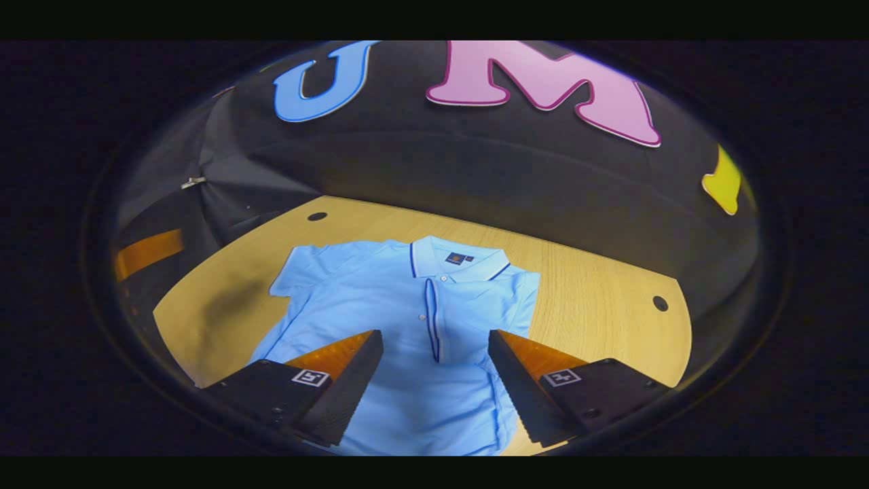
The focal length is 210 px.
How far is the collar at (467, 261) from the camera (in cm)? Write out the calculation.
Actual size ≈ 17.6 cm
Edge pixels: (410, 254), (507, 267)
Size in the image = √((507 − 410)² + (267 − 254)²) = 98 px
Distance = focal length × actual size ÷ size in the image = 210 × 17.6 ÷ 98 = 37.7 cm
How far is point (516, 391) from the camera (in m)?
0.08
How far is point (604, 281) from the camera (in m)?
0.35
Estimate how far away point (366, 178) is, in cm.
48.4
